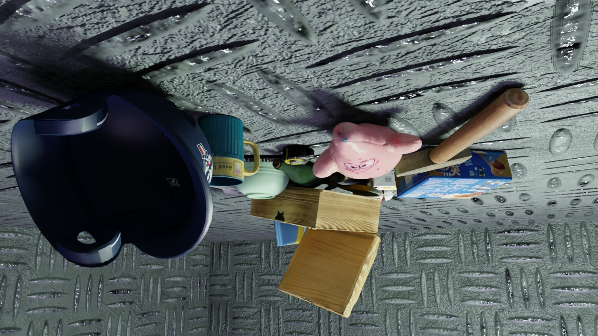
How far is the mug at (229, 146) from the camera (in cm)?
73.5
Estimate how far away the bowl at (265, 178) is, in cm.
104.7
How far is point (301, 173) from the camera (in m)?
0.95
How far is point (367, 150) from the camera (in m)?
0.68
